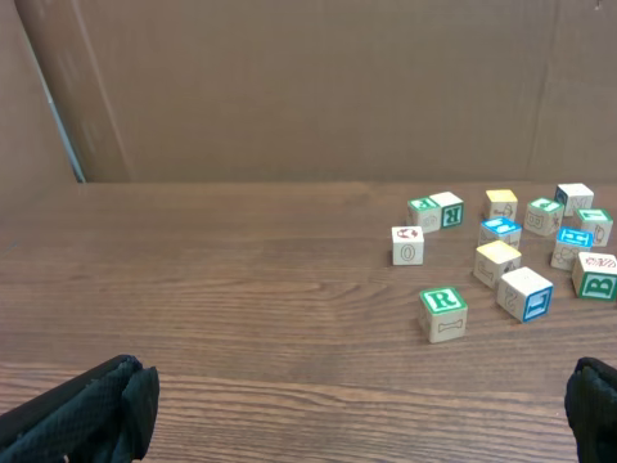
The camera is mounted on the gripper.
Prompt: Would you say point <405, 419> lies more than 26 inches from where the camera is? Answer in JSON.
Response: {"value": false}

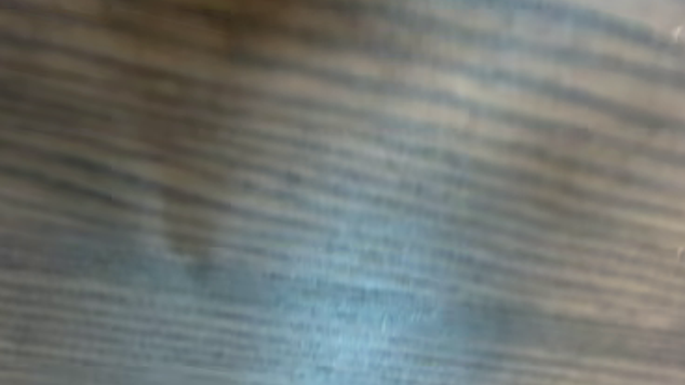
Prompt: Would you say point <67, 330> lies more than 6 inches from where the camera is? Answer in JSON.
Response: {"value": false}

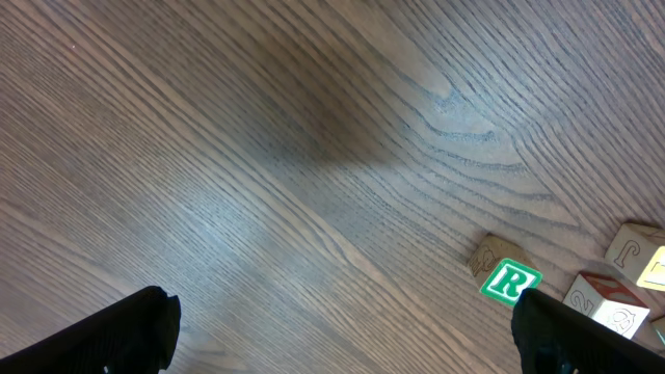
Prompt: Would you say point <44, 268> lies more than 20 inches from where the camera is? Answer in JSON.
Response: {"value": false}

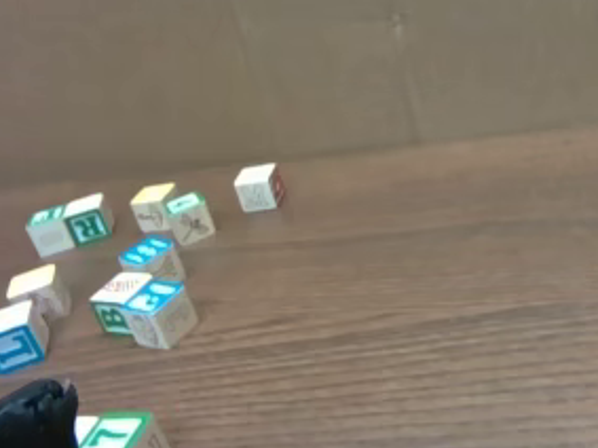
Prompt: Would you say point <165, 127> lies more than 60 inches from where the camera is? Answer in JSON.
Response: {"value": false}

